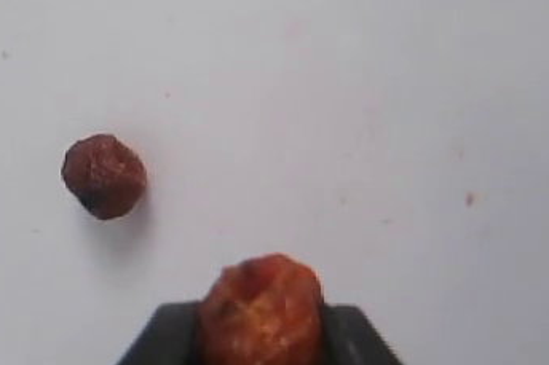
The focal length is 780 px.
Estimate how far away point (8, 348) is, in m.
0.284
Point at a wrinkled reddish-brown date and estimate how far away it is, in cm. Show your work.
Position in the image: (262, 308)
Endpoints: (203, 353), (321, 353)
Apparent span = 321 − 203 = 118 px
Physical span ≈ 1.6 cm
Distance from the camera = focal length × physical span ÷ apparent span = 780 × 1.6 ÷ 118 = 10.6 cm
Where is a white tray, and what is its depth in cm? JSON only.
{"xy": [481, 101], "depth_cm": 23.3}
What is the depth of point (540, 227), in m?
0.238
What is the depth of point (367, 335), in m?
0.104
